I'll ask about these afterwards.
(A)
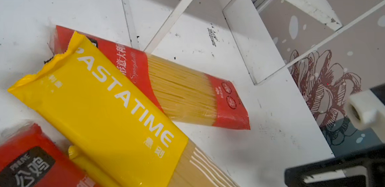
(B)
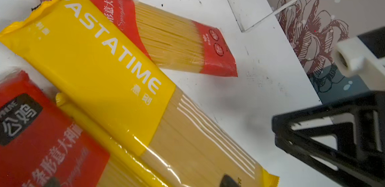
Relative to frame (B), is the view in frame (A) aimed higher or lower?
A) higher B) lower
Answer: A
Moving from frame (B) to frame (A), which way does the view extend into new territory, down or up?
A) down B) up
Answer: B
